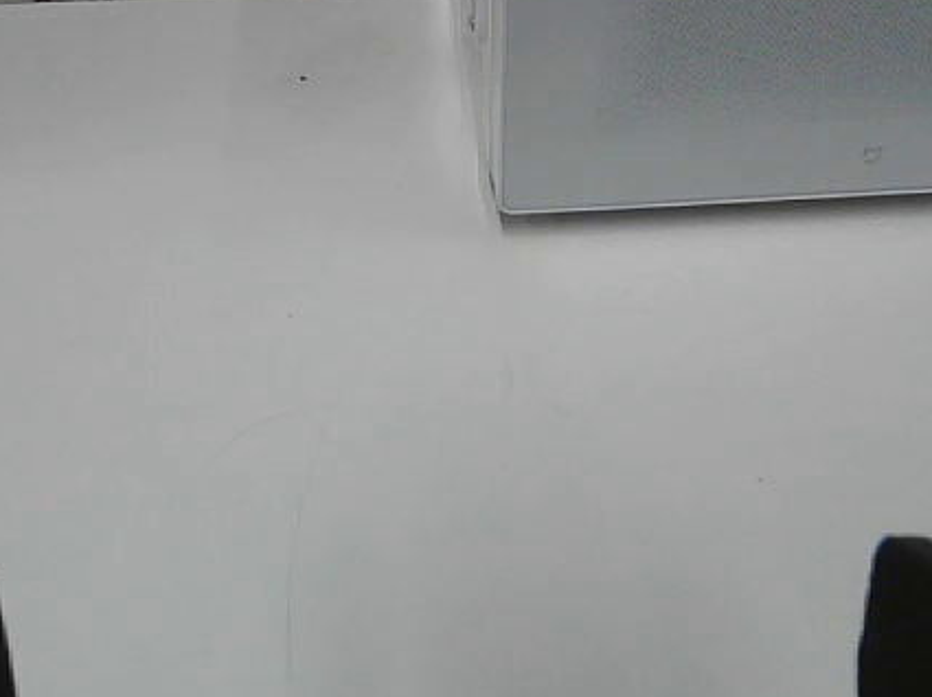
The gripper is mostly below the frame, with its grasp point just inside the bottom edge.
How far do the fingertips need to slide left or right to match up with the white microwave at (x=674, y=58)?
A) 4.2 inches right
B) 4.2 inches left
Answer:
A
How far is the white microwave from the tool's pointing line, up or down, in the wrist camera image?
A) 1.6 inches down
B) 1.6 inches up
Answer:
B
